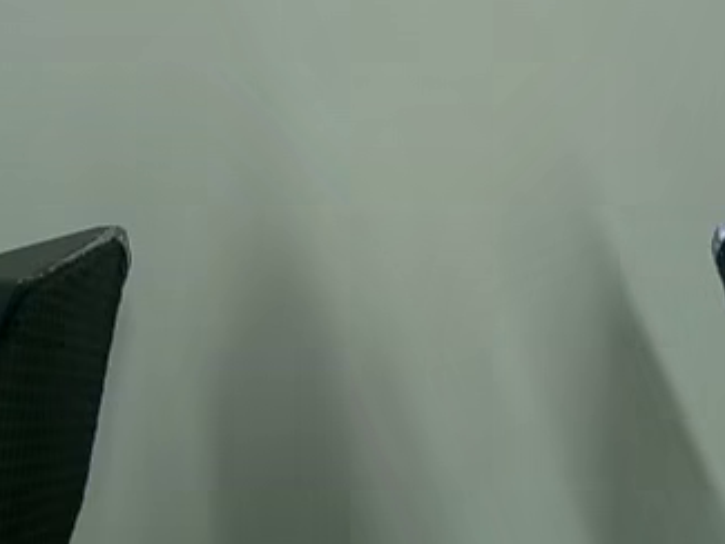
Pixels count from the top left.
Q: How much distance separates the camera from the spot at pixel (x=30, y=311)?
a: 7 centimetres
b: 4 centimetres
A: a
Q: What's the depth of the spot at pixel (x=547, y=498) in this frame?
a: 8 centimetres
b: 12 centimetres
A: b
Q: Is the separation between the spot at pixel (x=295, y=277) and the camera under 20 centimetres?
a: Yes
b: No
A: a
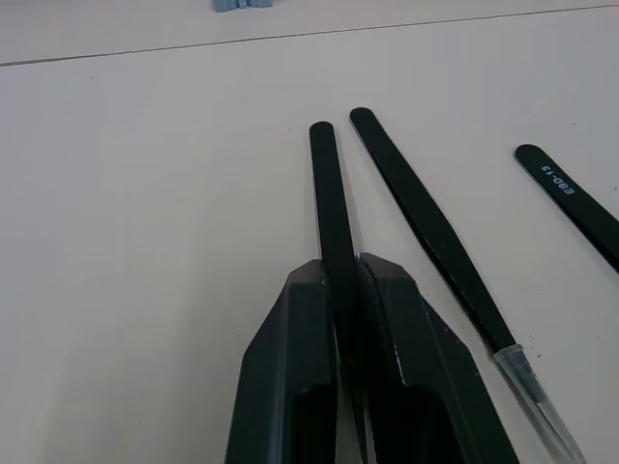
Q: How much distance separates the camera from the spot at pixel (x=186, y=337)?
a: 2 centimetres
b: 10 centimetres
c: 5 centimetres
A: b
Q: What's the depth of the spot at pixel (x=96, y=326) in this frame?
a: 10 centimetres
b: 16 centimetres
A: a
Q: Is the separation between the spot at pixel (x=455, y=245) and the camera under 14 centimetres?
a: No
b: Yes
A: b
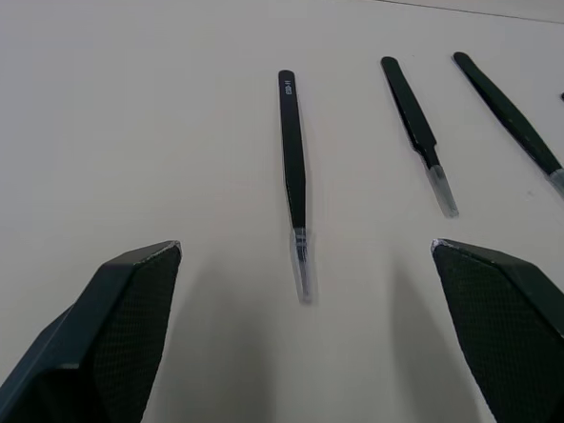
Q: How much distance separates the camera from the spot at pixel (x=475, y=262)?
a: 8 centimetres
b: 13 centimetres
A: a
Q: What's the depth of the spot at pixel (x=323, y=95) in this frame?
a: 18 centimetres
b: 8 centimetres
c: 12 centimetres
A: a
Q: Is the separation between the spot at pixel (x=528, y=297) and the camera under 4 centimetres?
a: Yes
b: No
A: b
